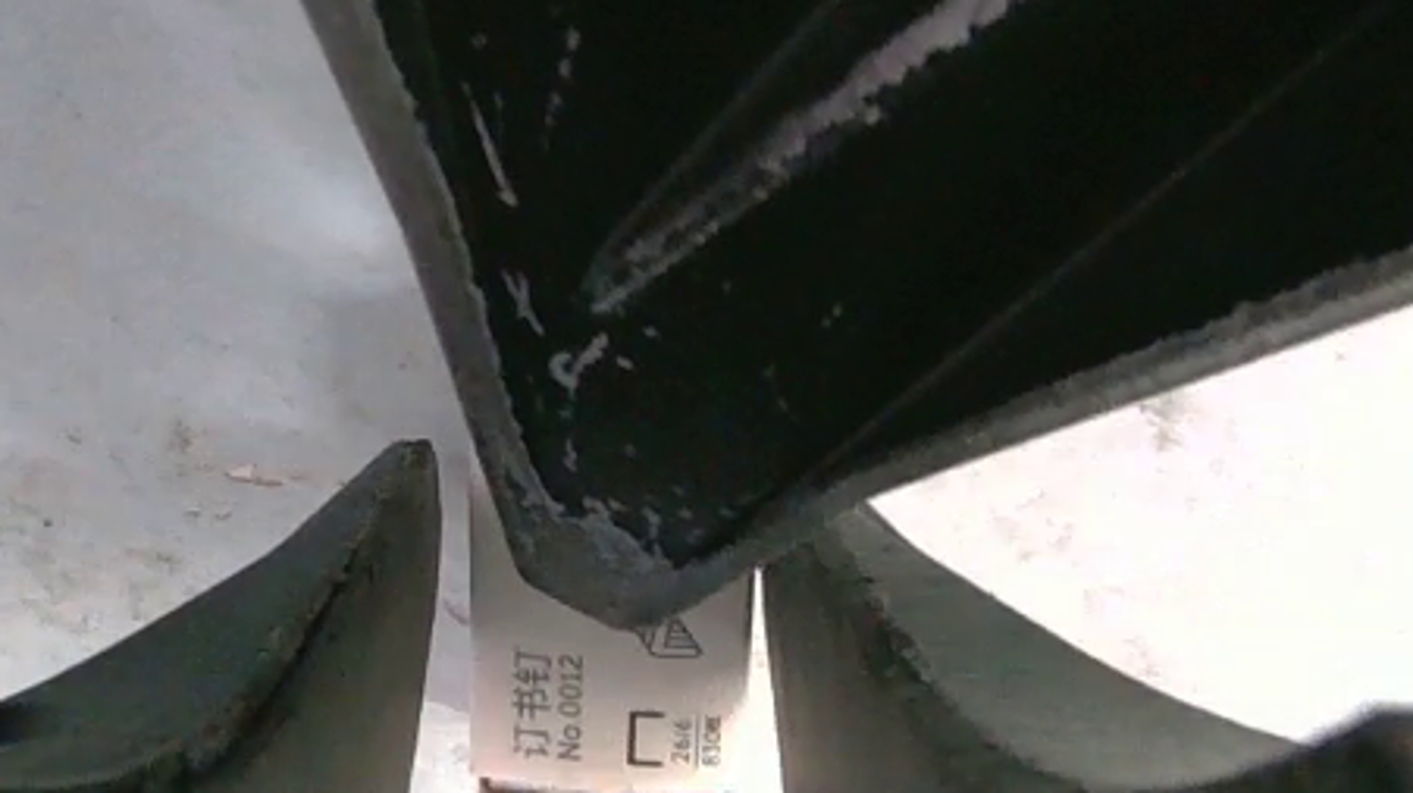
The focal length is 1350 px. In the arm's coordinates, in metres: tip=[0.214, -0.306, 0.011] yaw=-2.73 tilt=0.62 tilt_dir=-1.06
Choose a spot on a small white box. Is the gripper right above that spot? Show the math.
Small white box: at (609, 703)
Where the gripper would land: (598, 451)
Error right in the picture ≈ 0.002 m
Error up in the picture ≈ -0.023 m
Picture right, in the arm's axes = (cos(yaw), sin(yaw)) = (cos(-2.73), sin(-2.73)) = (-0.916, -0.400)
Picture up, in the arm's axes = (-sin(yaw), cos(yaw)) = (0.400, -0.916)
Move = error right * picture right + error up * picture up = 0.002 * (-0.916, -0.400) + (-0.023) * (0.400, -0.916) = (-0.011, 0.020) m
Goal = tip + move = (0.214, -0.306) + (-0.011, 0.020) = (0.203, -0.286) m
Length of the move = sqrt((-0.011)^2 + 0.020^2) = 0.023 m
Lined up (within 0.02 m)? 0.023 >= 0.02, so no
